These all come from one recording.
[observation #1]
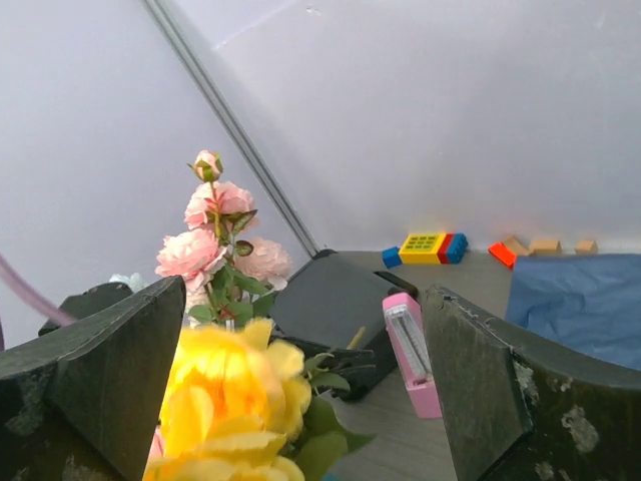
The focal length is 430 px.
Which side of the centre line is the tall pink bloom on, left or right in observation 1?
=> left
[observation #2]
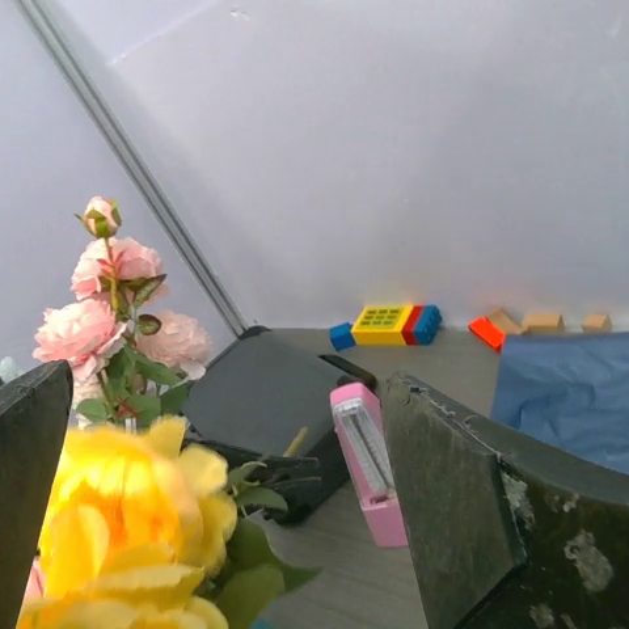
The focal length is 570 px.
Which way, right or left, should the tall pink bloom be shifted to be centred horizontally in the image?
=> right
